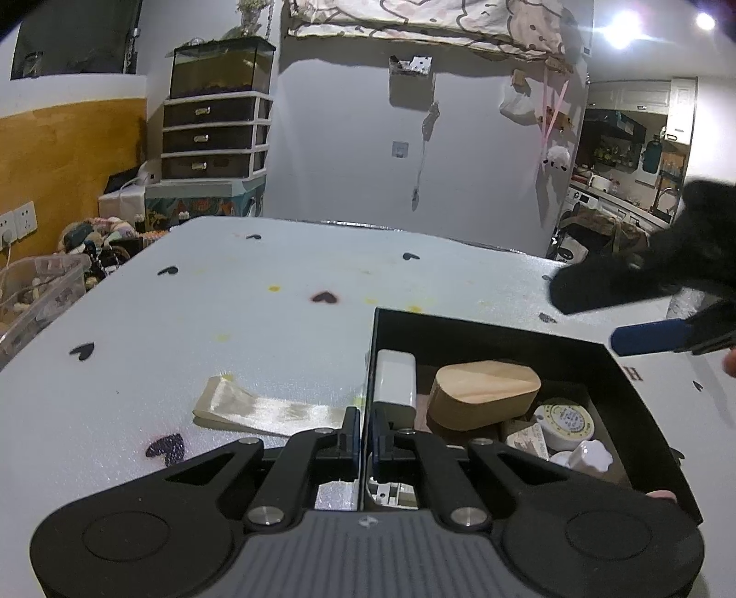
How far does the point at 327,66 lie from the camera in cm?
89.5

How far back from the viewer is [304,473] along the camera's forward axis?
0.07 meters

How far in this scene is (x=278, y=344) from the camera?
0.30 meters

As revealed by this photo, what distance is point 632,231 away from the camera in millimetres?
1025

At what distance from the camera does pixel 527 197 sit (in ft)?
3.65

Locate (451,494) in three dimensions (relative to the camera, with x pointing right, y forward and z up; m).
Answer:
(0.018, 0.066, -0.034)

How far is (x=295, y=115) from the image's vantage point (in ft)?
3.28

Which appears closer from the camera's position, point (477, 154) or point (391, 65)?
point (391, 65)

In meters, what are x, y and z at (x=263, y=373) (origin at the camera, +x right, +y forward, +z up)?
(-0.083, 0.264, -0.031)

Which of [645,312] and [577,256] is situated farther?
[577,256]

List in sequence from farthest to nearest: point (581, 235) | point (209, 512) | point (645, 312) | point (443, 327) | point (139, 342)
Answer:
point (581, 235)
point (645, 312)
point (139, 342)
point (443, 327)
point (209, 512)

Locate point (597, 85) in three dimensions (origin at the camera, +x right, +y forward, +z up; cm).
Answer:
(204.9, 190.9, 222.4)

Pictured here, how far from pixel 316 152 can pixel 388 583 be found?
1254 millimetres

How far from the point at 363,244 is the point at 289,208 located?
778mm

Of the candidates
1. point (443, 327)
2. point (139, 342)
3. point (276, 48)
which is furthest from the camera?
point (276, 48)

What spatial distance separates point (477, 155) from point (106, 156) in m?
1.31

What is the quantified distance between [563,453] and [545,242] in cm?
123.3

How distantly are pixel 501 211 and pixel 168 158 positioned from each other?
3.882ft

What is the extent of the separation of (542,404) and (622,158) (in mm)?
3410

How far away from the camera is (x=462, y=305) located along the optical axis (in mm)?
409

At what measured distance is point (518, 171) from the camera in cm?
106.5

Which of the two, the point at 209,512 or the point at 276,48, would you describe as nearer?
the point at 209,512

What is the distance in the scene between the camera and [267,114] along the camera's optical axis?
0.95 m
